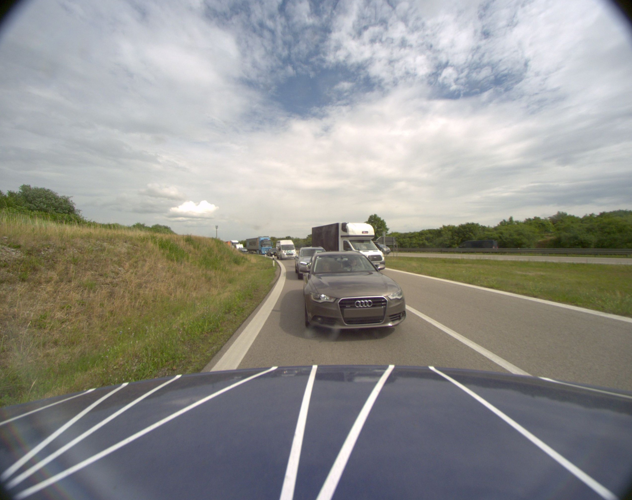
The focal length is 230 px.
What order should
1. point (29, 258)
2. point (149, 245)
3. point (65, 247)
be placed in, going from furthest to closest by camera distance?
point (149, 245)
point (65, 247)
point (29, 258)

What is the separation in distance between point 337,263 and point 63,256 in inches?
333

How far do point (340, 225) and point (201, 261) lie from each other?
33.1 feet

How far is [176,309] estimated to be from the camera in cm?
764

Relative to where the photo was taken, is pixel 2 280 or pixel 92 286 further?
pixel 92 286

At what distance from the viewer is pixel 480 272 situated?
1566 centimetres

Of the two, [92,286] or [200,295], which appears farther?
[200,295]

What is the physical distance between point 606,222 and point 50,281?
213 ft

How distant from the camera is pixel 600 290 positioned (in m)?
10.4

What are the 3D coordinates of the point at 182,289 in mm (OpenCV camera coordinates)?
(-5528, 1637, 9378)

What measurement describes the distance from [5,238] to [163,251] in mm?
5987

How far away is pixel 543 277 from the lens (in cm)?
1285

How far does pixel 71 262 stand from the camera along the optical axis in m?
6.81

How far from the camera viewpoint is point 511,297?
6983 millimetres

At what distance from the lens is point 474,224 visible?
5430cm

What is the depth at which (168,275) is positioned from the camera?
1011 centimetres

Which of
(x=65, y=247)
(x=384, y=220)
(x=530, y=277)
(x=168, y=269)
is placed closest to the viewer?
(x=65, y=247)

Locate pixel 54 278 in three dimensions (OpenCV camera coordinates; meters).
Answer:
(-6.89, 0.75, 5.93)

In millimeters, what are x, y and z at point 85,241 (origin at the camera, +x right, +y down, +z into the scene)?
(-9166, -358, 8998)

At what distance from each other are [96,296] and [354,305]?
24.0 ft

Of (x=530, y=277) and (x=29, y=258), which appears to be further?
(x=530, y=277)

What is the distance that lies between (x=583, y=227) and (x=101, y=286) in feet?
203

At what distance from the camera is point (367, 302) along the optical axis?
3708 millimetres
